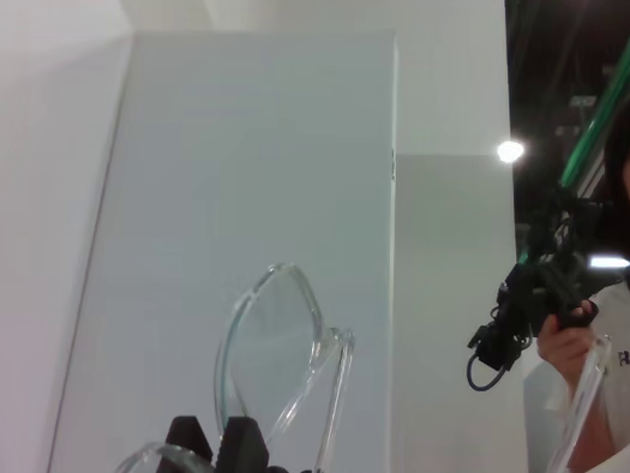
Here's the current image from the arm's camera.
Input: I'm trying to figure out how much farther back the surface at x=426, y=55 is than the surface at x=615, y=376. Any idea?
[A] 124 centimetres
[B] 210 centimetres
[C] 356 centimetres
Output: [A] 124 centimetres
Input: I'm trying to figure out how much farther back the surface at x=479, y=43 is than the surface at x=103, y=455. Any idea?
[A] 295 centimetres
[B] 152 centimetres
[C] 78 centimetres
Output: [B] 152 centimetres
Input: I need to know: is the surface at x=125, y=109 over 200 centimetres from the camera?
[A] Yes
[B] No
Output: [B] No
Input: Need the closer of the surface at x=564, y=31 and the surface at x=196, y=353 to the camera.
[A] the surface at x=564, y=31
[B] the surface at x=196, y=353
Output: [B] the surface at x=196, y=353
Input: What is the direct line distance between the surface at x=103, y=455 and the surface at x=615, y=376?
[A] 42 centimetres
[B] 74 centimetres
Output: [B] 74 centimetres
